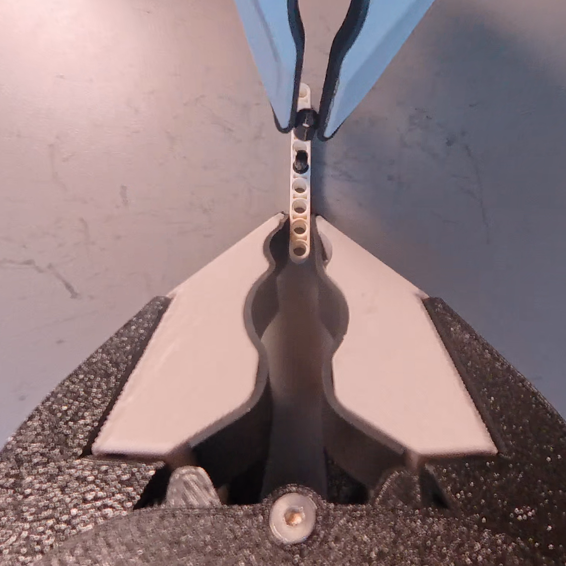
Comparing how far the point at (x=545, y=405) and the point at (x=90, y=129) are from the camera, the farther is the point at (x=90, y=129).
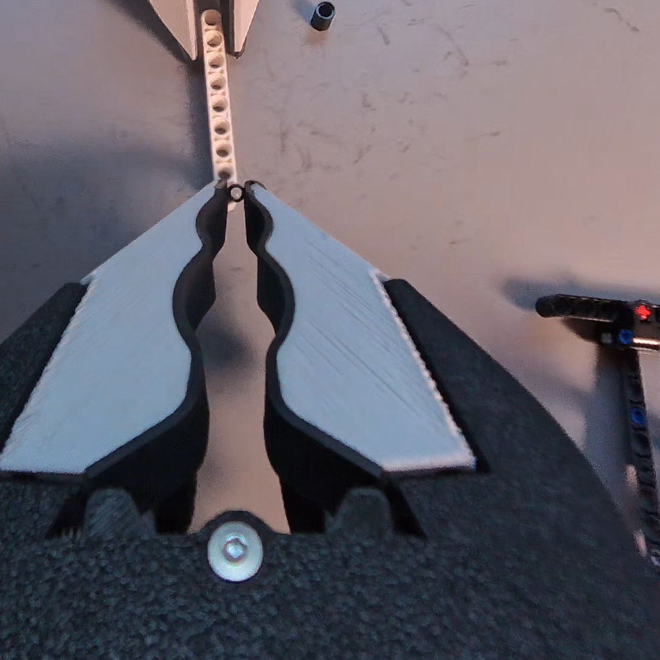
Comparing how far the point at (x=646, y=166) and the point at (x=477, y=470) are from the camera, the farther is the point at (x=646, y=166).
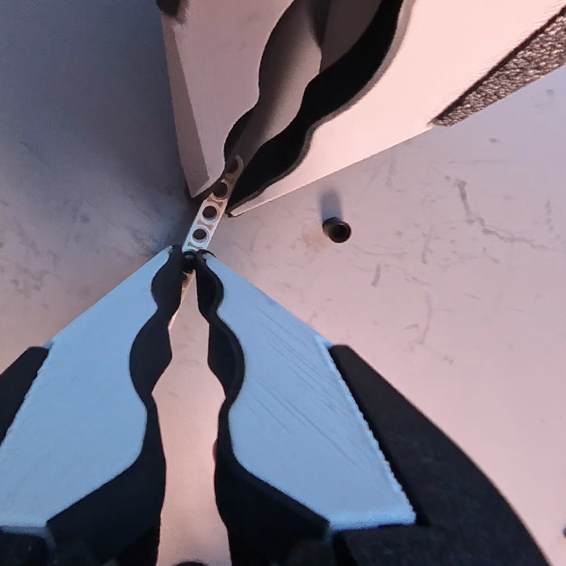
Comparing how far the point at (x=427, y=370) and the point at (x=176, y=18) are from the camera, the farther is the point at (x=427, y=370).
